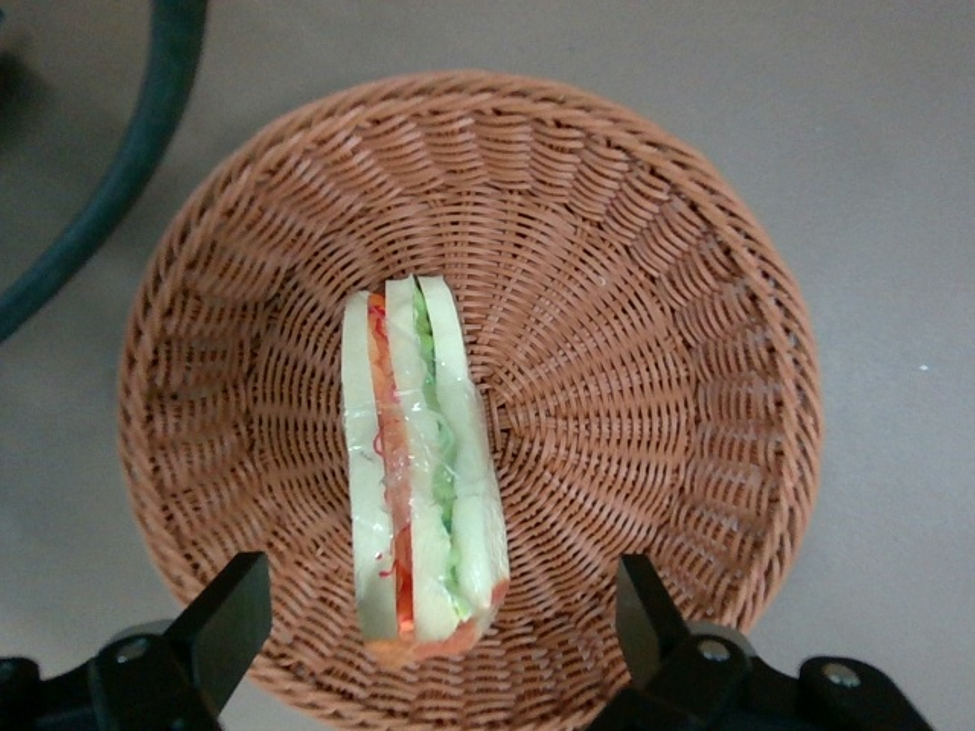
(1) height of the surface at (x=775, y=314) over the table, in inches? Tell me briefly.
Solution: It's 2.2 inches up.
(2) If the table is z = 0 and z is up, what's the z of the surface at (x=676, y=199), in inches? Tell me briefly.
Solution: It's 1.8 inches up.
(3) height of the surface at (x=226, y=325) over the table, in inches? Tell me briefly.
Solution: It's 0.9 inches up.
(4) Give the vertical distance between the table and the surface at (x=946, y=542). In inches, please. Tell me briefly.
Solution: It's 0.0 inches up.
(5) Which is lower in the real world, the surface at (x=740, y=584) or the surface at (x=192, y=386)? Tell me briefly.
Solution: It's the surface at (x=192, y=386).
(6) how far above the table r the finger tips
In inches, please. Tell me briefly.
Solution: I'd estimate 5.4 inches.
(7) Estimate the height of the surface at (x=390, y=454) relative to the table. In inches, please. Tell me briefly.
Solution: Its height is 3.5 inches.
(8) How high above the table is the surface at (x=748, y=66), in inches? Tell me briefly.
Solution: Its height is 0.0 inches.
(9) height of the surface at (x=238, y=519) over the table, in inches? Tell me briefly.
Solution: Its height is 1.0 inches.
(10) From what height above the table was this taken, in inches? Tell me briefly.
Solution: It's 11.4 inches up.
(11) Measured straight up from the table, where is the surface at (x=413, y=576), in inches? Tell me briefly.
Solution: Its height is 4.6 inches.
